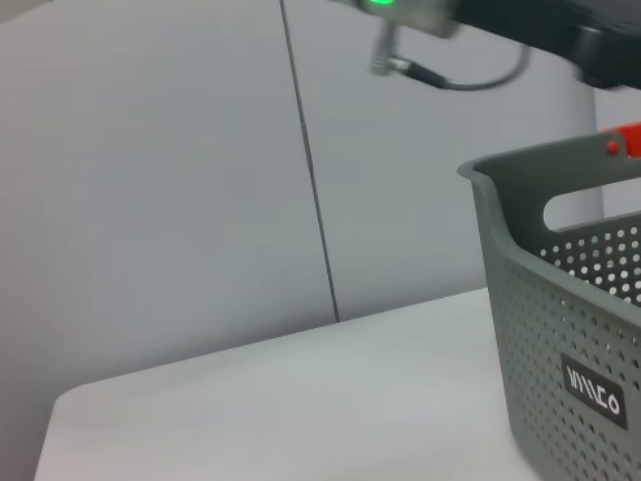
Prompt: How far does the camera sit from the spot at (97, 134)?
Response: 30.5 in

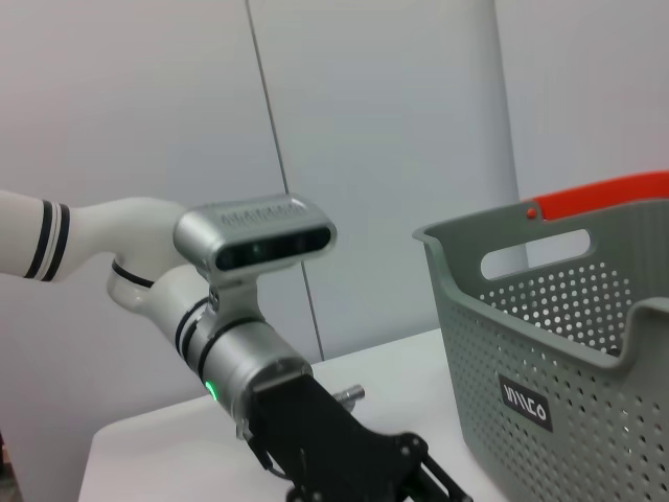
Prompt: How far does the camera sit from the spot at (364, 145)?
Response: 32.6 in

